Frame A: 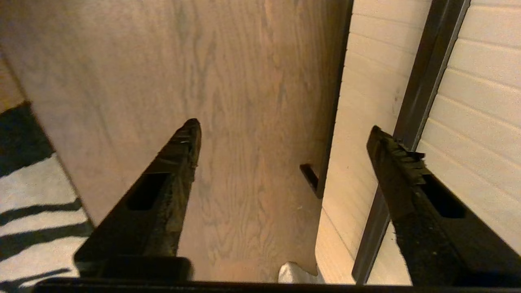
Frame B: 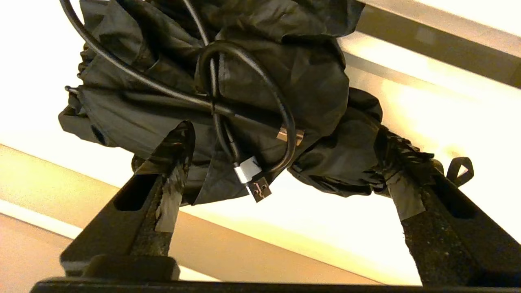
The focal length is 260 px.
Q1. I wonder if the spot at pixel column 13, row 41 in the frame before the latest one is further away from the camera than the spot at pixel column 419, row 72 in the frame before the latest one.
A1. yes

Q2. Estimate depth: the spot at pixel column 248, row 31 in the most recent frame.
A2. Looks like 143 millimeters.

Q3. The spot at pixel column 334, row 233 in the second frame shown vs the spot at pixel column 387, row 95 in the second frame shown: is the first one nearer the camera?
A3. no

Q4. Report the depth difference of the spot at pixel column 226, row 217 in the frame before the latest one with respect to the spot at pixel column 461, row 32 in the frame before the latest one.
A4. Looks like 412 millimeters.

